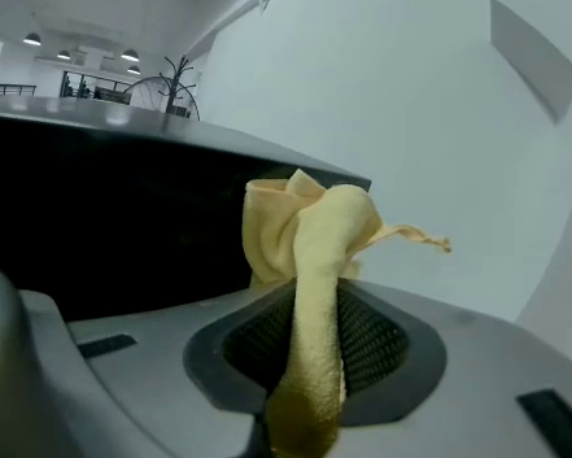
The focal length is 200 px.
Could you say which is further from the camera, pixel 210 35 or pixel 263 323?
pixel 210 35

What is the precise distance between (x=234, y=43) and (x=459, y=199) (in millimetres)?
1720

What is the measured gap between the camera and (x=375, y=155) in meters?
0.432

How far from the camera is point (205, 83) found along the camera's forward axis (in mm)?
1459

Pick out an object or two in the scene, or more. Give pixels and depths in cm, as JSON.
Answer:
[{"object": "cloth", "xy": [308, 251], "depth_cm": 11.3}]

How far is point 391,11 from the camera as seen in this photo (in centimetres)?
30.5

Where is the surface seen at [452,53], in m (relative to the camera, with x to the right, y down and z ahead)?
(0.378, -0.395, 0.236)

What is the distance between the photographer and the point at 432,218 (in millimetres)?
345

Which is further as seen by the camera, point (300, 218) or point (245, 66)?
point (245, 66)

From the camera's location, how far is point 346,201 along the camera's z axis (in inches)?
4.59

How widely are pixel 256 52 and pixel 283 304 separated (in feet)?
4.153

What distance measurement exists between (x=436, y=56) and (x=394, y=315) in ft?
1.879

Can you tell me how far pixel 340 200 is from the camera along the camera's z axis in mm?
118

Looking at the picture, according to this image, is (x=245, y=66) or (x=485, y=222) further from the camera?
(x=245, y=66)

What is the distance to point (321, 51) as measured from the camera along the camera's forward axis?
0.518 metres

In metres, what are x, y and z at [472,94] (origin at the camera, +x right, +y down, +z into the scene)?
(0.393, -0.272, 0.235)

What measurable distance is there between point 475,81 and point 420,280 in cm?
46.8

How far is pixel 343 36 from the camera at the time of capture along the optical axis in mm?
443
